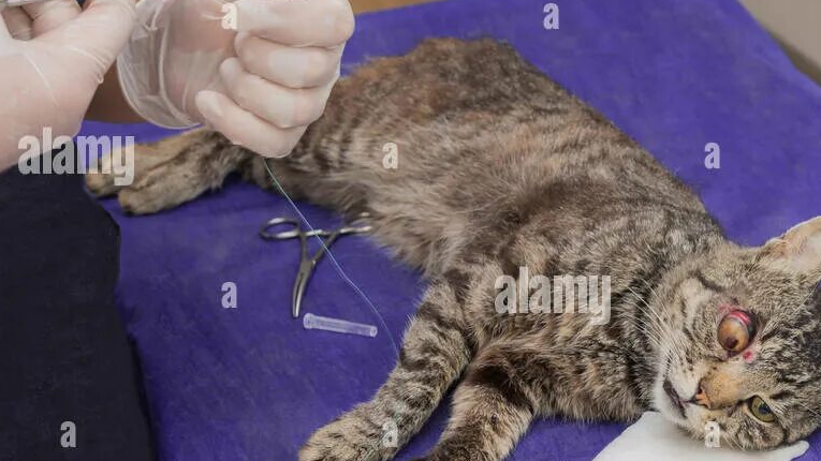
> What's the distance from my viewpoint to the spot at (316, 375)?
Roughly 1114 mm from the viewpoint.
> Camera-wise, the white latex glove at (240, 55) or the tabby cat at (547, 223), which is closer?
The white latex glove is nearer.
> distance camera the spot at (497, 358)
Around 1101 mm.
> How far back from the lens is the spot at (789, 276)?
The depth is 1064 mm.
> Give me the depth of the spot at (57, 210).
938 mm from the camera.
> what is distance between the tabby cat at (547, 223) and the white latex glove at (240, 55)
Around 282 mm, point to point.
